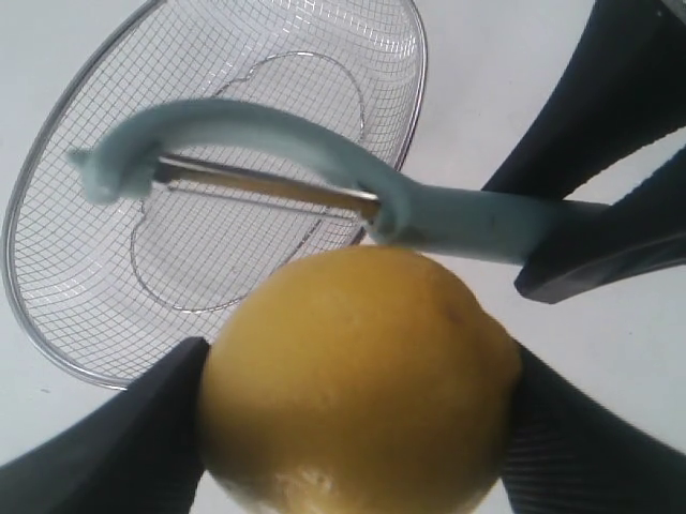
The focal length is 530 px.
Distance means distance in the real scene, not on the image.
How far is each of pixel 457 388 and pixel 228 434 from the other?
0.04m

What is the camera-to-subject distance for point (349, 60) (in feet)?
1.26

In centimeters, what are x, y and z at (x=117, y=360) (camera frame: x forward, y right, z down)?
(35.4, -14.9, 8.5)

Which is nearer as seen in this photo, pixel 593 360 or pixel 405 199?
pixel 405 199

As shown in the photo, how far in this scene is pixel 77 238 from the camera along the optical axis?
1.191ft

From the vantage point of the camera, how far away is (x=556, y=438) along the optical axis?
0.09m

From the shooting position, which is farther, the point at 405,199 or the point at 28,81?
the point at 28,81

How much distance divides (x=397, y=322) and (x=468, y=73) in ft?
1.08

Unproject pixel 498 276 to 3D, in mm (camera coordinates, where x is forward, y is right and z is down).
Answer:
(335, 100, 28)

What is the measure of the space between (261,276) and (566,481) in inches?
11.24

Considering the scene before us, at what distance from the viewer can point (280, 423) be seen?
3.18 inches

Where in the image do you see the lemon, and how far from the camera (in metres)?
[359, 375], 0.089 metres

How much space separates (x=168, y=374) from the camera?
97mm

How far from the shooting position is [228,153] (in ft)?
1.25

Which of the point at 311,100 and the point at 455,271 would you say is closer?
the point at 455,271

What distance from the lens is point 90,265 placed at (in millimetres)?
367

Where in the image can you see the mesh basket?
[215, 161]

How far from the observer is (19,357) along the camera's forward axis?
1.194 feet

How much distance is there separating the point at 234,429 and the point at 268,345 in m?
0.01
